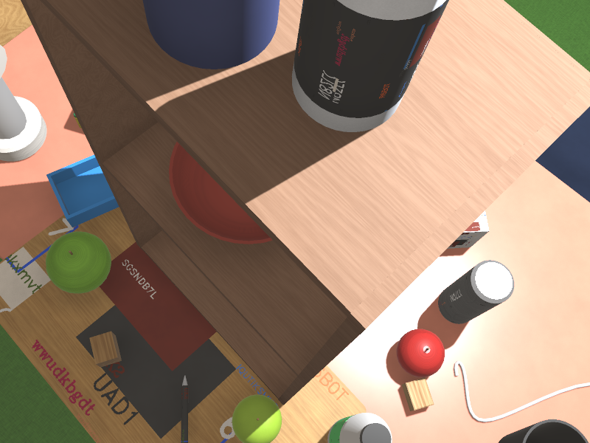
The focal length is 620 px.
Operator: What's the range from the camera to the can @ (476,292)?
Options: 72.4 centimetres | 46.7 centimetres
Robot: 72.4 centimetres
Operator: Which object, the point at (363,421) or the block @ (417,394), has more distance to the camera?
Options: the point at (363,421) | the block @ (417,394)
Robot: the block @ (417,394)
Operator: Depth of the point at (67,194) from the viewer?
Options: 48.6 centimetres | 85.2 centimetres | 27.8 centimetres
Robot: 85.2 centimetres
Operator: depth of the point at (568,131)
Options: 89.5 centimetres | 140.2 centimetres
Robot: 89.5 centimetres
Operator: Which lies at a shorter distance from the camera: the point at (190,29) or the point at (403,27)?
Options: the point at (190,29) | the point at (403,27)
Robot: the point at (403,27)
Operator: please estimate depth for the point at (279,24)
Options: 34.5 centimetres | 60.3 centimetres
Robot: 34.5 centimetres
